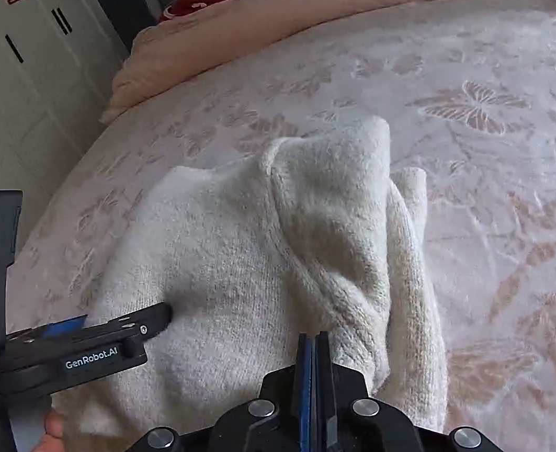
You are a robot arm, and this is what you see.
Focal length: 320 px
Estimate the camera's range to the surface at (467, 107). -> 31.7 cm
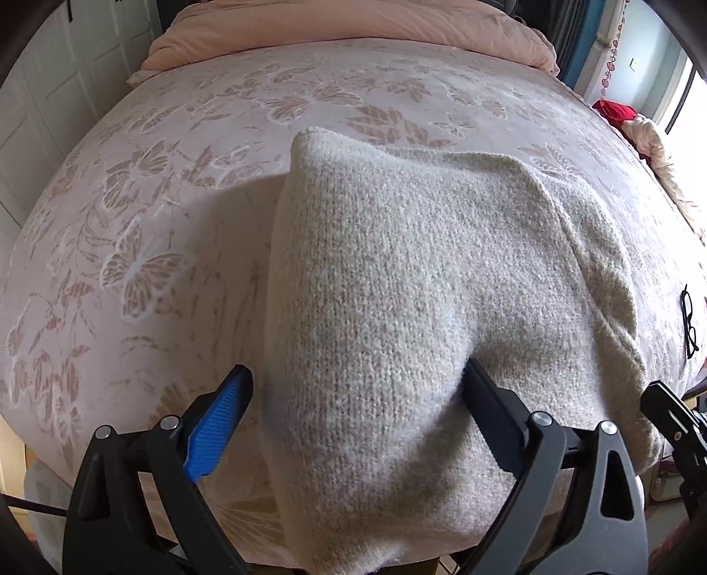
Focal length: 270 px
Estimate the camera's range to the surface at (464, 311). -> 10.9 cm
